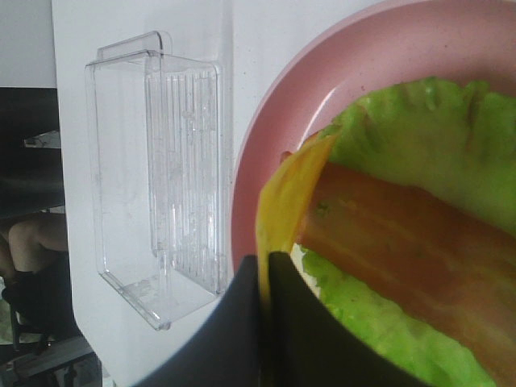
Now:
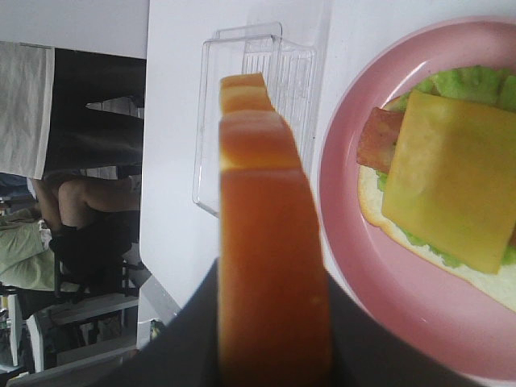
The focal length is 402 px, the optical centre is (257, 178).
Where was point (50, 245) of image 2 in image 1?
[4, 295]
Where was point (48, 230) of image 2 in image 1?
[1, 279]
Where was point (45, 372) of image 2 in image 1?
out of view
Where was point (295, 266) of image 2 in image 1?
moved
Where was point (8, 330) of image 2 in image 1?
out of view
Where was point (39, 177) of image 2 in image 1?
out of view
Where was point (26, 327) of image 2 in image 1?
out of view
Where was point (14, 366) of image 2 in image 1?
out of view
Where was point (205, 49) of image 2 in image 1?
[89, 74]
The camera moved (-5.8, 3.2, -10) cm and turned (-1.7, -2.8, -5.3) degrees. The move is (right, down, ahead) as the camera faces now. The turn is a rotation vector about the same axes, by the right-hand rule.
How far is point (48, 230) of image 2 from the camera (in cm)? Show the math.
Match in image 1: (1, 279)
Lens distortion: small
Without the rotation = (1, 279) rotated by (1.7, 2.8, 5.3) degrees = (22, 241)
Parallax in x = 22 - 48 = -26 px
Pixels from centre = 22 - 257 = -235 px
Depth = (focal length * move right - pixels from centre * move ahead) / parallax = (402 * (-5.8) - (-235) * (-10)) / (-26) = (-2331.6 - 2350) / (-26) = -4681.6 / (-26) = 180.1 cm
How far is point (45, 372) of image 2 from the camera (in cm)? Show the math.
Match in image 1: out of view, so can't triangulate
Depth by eye: about 126.5 cm
